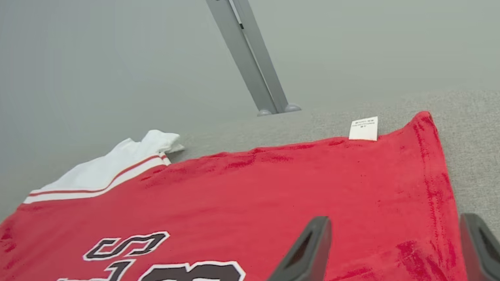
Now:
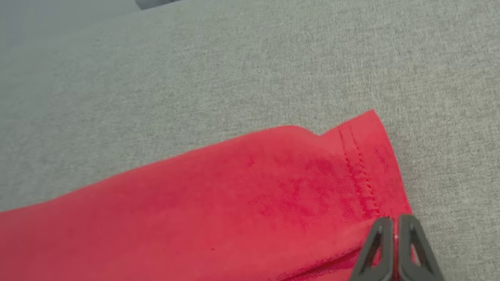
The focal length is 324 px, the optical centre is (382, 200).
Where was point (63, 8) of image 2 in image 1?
[207, 118]
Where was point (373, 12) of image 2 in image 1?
[430, 111]
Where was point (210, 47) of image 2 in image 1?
[336, 124]
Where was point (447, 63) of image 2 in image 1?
[471, 131]
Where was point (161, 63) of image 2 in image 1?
[308, 131]
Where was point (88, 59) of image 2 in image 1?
[261, 128]
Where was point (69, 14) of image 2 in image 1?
[209, 122]
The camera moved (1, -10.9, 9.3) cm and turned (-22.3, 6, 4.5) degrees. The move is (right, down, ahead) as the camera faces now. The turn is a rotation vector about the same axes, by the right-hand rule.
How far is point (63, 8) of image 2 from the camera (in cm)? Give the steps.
Match in image 1: (207, 118)
Lens distortion: too large to triangulate
Estimated depth ≈ 49.8 cm
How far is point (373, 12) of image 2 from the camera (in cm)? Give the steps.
Match in image 1: (430, 111)
Lens distortion: small
Without the rotation = (430, 111) rotated by (22.3, -6, -4.5) degrees = (388, -51)
Disparity in y = -51 − 12 = -63 px
Pixels from centre = -51 − 200 = -251 px
Depth = (focal length × move down − pixels from centre × move ahead) ÷ disparity = (324 × (-10.9) − (-251) × 9.3) ÷ (-63) = (-3531.6 − (-2334.3)) ÷ (-63) = -1197.3 ÷ (-63) = 19.0 cm
